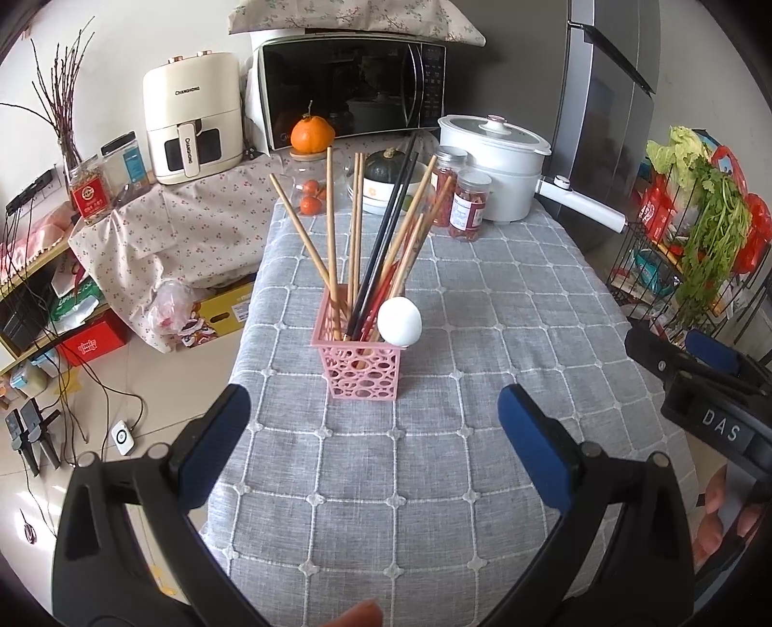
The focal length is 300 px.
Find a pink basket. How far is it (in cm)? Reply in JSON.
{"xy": [357, 369], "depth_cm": 26.1}
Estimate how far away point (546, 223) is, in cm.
56.0
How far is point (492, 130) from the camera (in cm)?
47.0
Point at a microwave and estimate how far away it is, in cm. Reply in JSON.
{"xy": [365, 81], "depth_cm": 52.2}
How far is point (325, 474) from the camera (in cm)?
24.1
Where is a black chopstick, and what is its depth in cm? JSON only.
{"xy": [363, 294], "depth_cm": 26.9}
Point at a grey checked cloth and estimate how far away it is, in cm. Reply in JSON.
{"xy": [411, 503], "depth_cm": 22.2}
